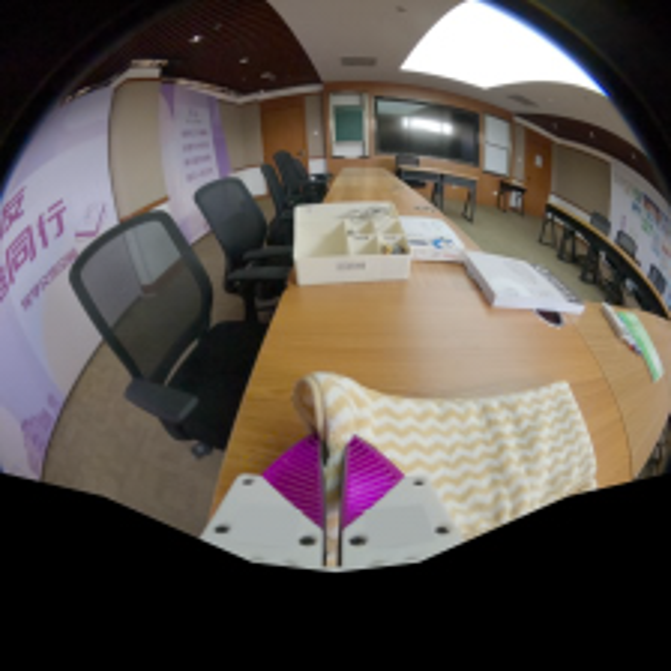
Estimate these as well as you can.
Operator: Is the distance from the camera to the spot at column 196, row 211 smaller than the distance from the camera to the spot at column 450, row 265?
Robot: No.
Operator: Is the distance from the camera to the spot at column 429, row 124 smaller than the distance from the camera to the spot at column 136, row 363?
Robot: No.
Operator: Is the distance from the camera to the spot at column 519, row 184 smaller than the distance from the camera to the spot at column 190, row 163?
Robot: No.
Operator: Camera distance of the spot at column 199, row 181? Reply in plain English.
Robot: 284 cm from the camera.
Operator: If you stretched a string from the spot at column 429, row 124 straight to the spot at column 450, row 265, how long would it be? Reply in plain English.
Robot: It's about 554 cm.
